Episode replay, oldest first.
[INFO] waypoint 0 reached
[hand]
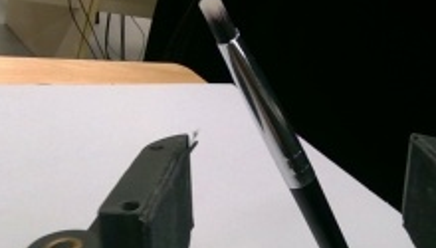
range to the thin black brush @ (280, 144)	4 inches
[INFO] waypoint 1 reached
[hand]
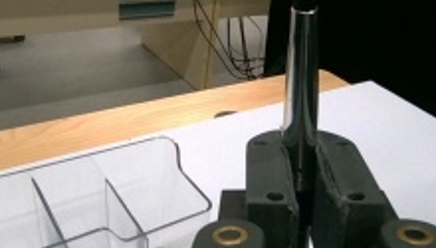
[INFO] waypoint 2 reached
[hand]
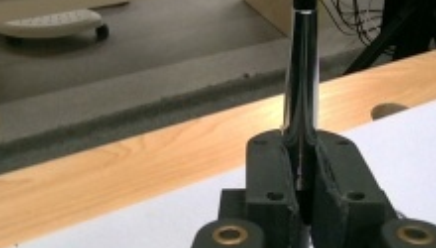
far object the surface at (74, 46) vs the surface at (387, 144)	the surface at (74, 46)
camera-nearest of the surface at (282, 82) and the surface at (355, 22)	the surface at (282, 82)
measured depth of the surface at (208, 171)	14 inches
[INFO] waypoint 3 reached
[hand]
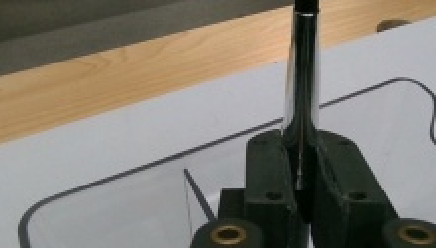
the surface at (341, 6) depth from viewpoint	16 inches
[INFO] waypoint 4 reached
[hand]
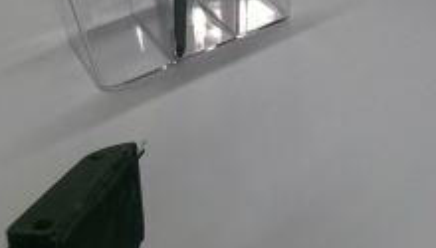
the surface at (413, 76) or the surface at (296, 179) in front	the surface at (296, 179)
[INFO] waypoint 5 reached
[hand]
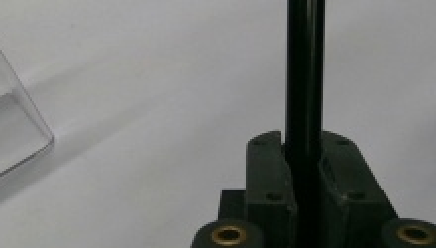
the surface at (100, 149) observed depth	9 inches
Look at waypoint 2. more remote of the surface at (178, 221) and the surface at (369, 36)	the surface at (369, 36)
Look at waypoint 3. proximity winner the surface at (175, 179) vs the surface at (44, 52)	the surface at (175, 179)
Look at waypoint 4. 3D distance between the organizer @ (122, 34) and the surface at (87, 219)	6 inches
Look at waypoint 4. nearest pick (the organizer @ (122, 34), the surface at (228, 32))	the organizer @ (122, 34)
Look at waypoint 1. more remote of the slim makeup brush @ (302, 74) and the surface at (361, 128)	the surface at (361, 128)
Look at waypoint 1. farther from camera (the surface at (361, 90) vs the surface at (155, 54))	the surface at (155, 54)
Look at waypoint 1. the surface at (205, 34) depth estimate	69 inches
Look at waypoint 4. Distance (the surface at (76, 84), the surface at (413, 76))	7 inches
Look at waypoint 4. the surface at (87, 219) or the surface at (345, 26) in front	the surface at (87, 219)
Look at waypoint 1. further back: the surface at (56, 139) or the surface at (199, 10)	the surface at (199, 10)
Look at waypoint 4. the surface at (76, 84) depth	9 inches
